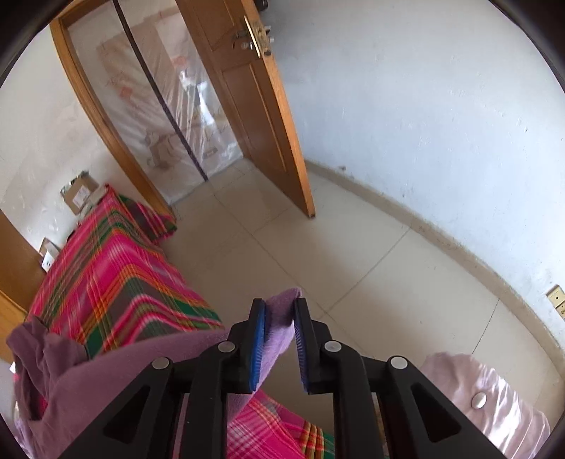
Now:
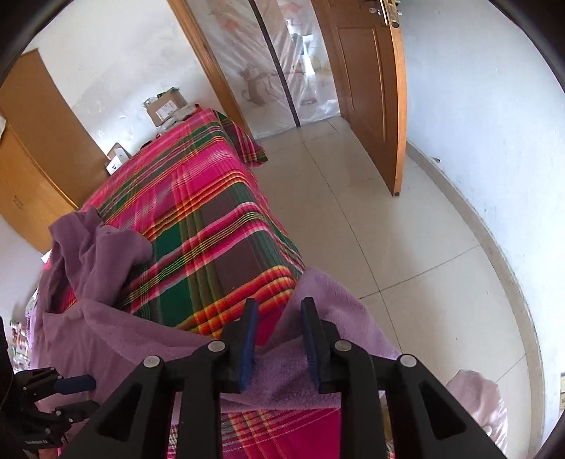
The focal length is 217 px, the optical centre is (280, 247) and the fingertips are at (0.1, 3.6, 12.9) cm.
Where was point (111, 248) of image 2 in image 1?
[57, 359]
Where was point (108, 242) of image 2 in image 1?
[53, 354]
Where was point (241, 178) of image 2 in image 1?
[133, 272]
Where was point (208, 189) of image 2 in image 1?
[111, 288]
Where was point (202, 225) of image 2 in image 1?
[112, 324]
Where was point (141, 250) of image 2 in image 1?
[78, 355]
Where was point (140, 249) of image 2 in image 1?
[76, 354]
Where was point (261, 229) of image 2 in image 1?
[151, 320]
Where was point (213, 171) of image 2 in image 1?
[113, 268]
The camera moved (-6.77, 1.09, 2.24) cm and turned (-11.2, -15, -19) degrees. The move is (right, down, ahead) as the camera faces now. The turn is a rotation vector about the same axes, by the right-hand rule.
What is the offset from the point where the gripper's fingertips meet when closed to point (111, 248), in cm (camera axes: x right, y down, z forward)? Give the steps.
Match in image 1: (57, 359)
Lens distortion: too large to triangulate
Depth ≈ 17.5 cm
Right of the camera ≈ -17.5 cm
Down from the camera ≈ 0.2 cm
From the fingertips = (right, down, depth) - fingertips = (-17.5, 0.2, 17.5) - (0.1, 3.6, 12.9) = (-17.6, -3.4, 4.6) cm
If I closed now, would that point be between the fingertips? no
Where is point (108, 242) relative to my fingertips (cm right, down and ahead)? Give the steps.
Match in image 1: (53, 354)
Lens distortion: too large to triangulate
Depth ≈ 17.3 cm
Right of the camera ≈ -17.8 cm
Down from the camera ≈ -0.5 cm
From the fingertips = (right, down, depth) - fingertips = (-17.8, -0.5, 17.3) - (0.1, 3.6, 12.9) = (-17.9, -4.1, 4.4) cm
If I closed now, would that point be between the fingertips? no
